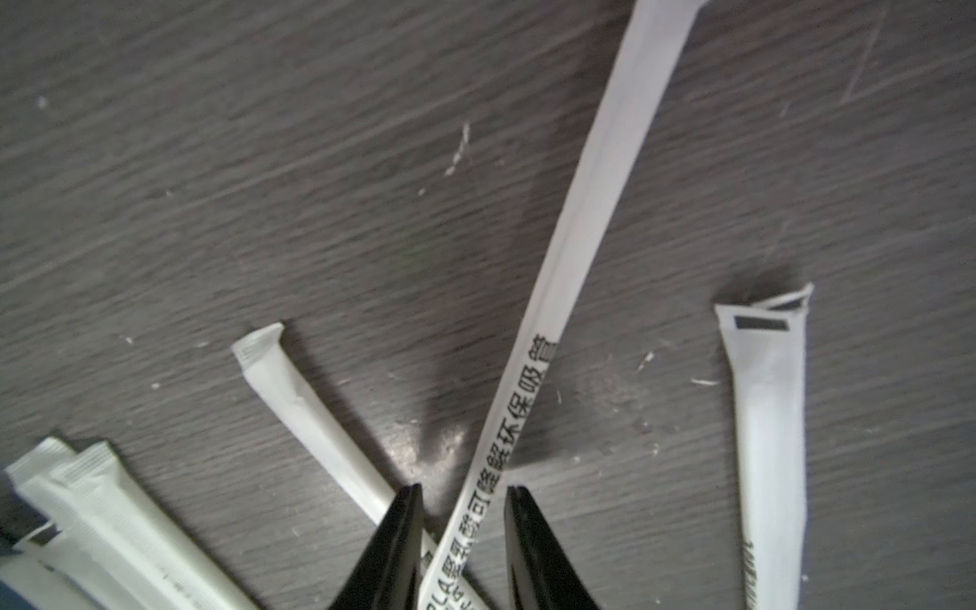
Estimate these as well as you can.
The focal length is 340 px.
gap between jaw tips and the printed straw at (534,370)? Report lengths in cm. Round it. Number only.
4

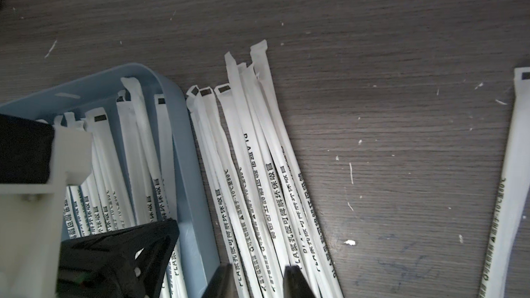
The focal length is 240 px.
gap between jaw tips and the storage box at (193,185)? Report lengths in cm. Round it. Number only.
12

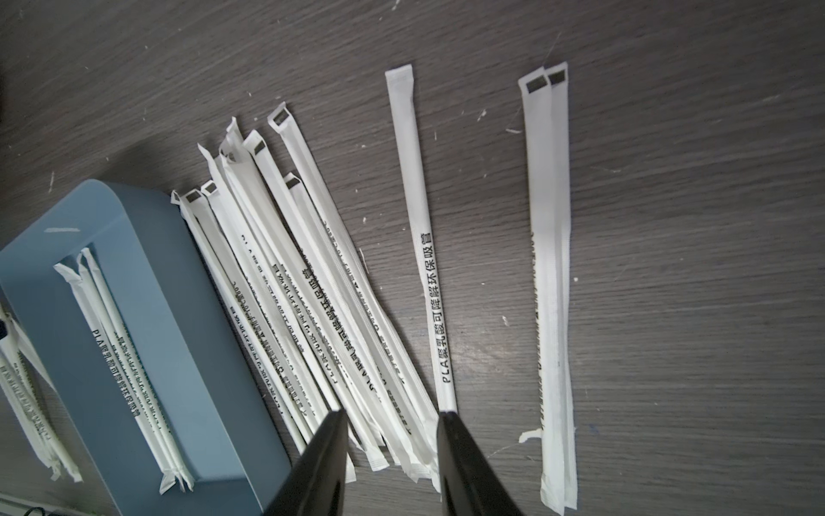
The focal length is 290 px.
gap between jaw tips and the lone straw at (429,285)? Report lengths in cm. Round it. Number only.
9

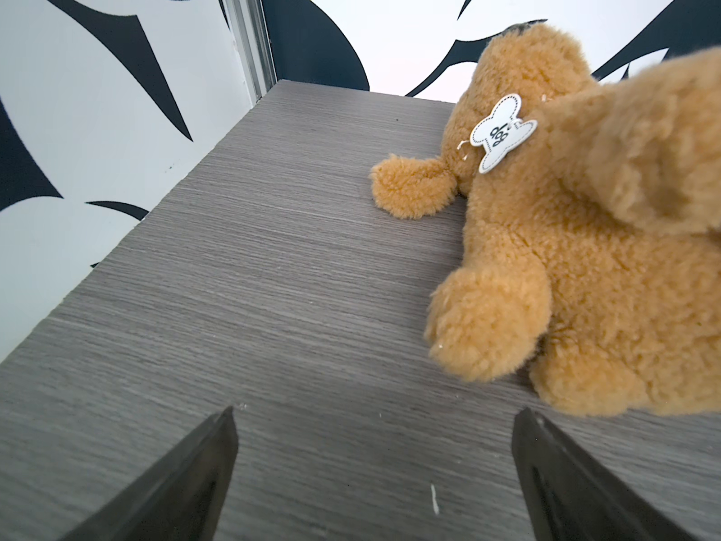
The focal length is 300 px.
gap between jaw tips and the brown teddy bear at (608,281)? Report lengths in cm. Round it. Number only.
12

